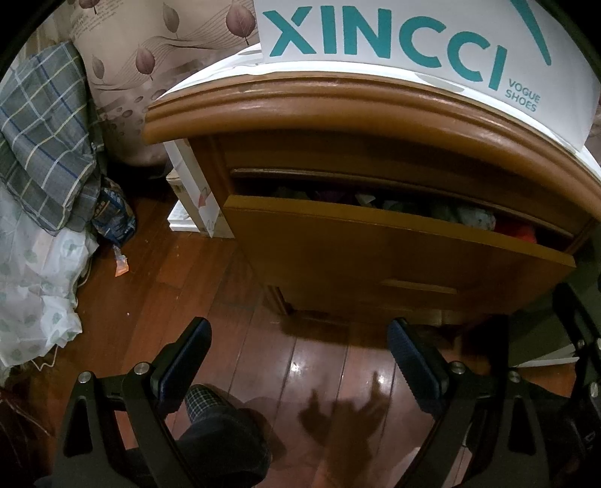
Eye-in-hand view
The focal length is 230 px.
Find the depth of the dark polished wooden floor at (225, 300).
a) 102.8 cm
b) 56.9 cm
b
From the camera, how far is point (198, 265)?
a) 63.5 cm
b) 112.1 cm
a
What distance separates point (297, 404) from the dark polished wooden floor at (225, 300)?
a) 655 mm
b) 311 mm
b
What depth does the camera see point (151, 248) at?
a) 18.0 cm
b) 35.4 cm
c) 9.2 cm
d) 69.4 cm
d
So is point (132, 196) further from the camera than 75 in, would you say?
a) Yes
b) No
b
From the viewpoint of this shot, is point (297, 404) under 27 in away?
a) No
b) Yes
b
